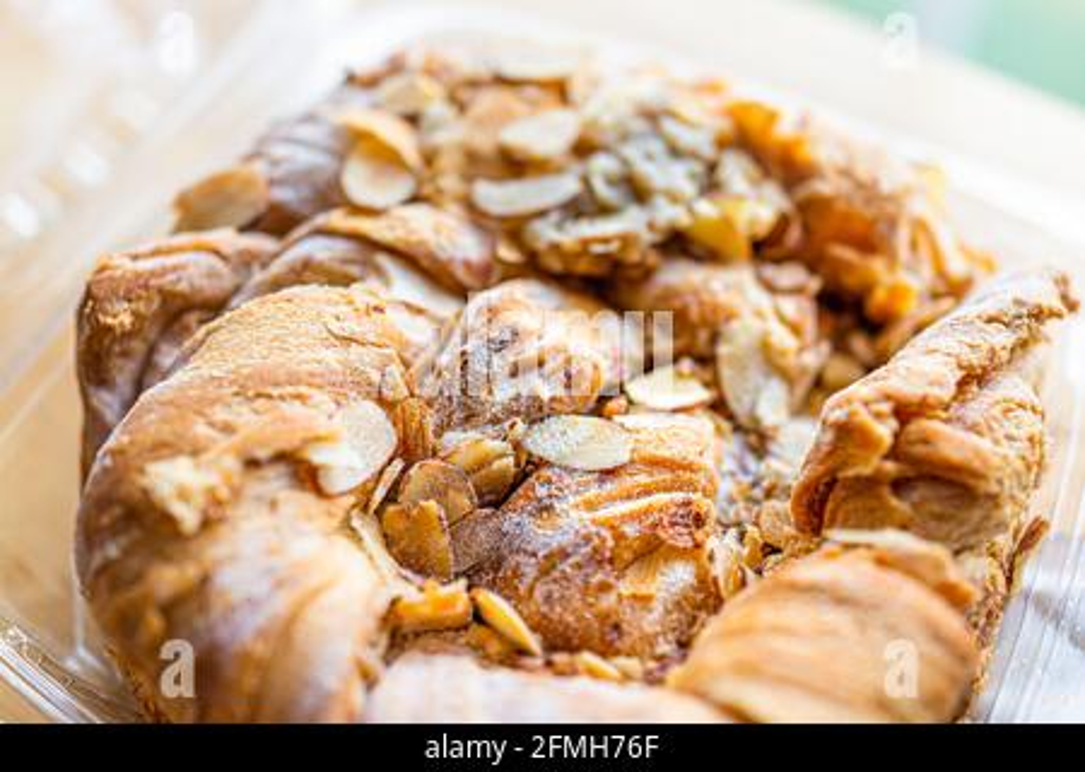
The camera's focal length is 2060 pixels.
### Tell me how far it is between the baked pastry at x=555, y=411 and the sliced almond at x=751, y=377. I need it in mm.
35 mm.

